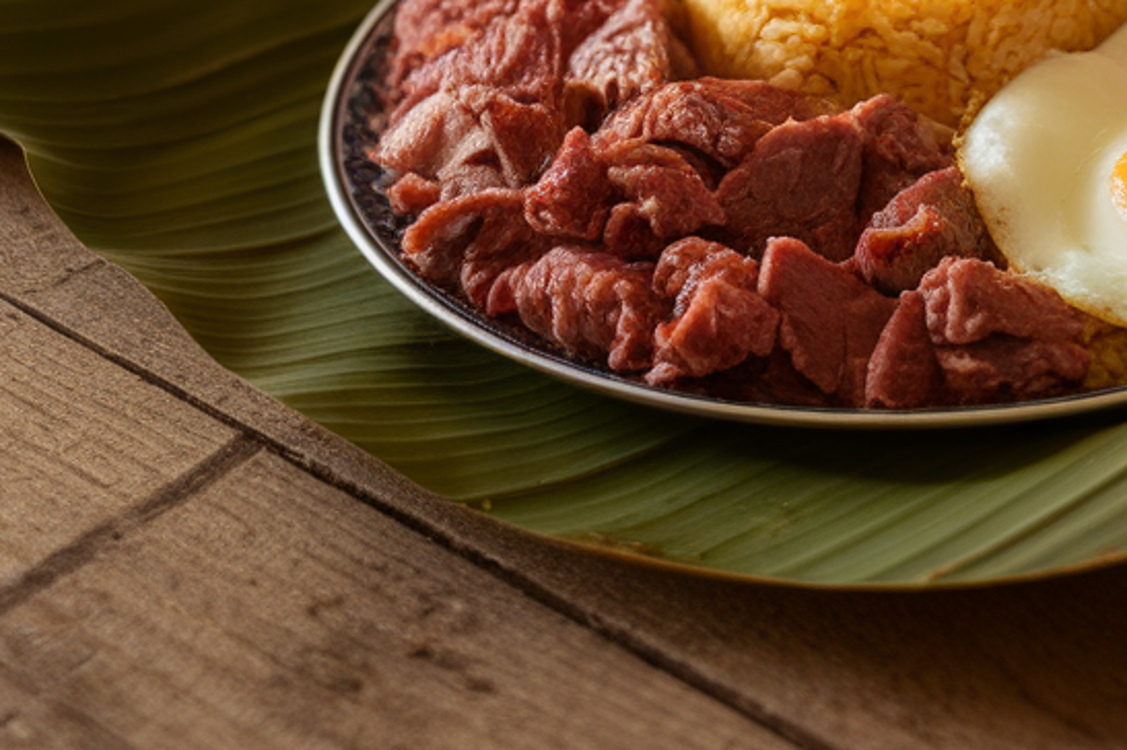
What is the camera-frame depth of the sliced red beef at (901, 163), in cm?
77.6
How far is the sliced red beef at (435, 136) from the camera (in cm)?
79.6
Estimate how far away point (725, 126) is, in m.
0.78
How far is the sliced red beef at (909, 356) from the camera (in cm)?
73.6
